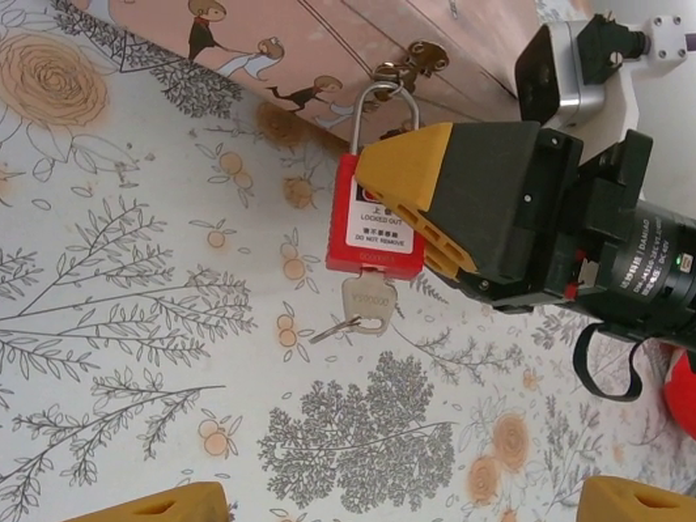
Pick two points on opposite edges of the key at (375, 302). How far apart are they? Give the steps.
Physical size ~ 2.1 cm
Opposite edges: (343, 301), (394, 304)
Size in pixels = sqrt((394 - 343)**2 + (304 - 301)**2) = 51 px
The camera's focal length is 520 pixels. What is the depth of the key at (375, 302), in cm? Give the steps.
Distance = focal length * physical size / size in pixels = 520 * 2.1 / 51 = 21.4 cm
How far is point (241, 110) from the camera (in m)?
0.268
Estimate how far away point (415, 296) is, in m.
0.327
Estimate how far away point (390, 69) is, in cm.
22.7
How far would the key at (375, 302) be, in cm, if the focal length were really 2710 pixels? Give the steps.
Distance = focal length * physical size / size in pixels = 2710 * 2.1 / 51 = 111.6 cm
